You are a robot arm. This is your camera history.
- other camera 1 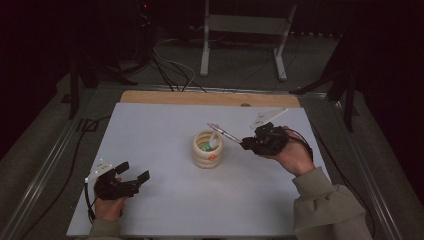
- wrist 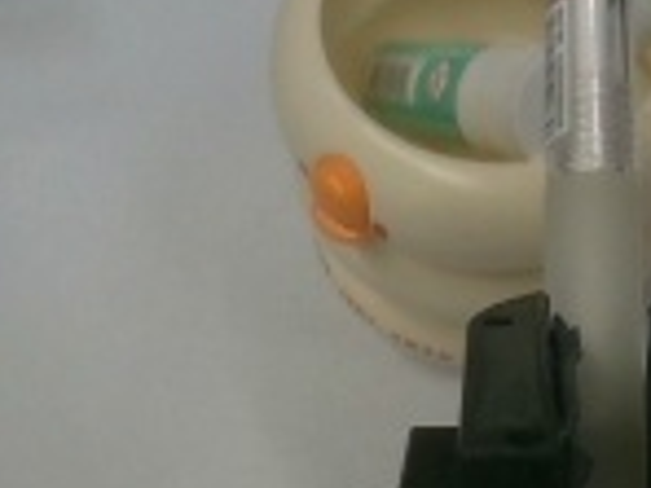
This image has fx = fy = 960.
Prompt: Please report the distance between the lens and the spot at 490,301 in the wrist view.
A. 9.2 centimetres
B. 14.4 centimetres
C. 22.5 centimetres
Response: C. 22.5 centimetres

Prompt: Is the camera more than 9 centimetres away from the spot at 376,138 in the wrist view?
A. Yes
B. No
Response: A. Yes

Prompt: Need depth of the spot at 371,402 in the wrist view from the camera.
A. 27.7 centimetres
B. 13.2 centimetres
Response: A. 27.7 centimetres

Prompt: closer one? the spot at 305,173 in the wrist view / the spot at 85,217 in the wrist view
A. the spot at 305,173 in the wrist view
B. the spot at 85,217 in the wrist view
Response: A. the spot at 305,173 in the wrist view

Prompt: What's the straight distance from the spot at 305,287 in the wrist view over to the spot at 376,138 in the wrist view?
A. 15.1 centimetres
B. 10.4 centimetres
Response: B. 10.4 centimetres

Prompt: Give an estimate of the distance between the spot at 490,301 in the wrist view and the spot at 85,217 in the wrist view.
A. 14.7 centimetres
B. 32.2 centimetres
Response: A. 14.7 centimetres

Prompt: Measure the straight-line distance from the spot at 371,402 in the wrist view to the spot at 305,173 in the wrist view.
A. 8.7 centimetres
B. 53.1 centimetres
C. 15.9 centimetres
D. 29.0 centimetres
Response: A. 8.7 centimetres

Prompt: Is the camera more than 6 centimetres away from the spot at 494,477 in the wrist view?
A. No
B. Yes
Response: B. Yes

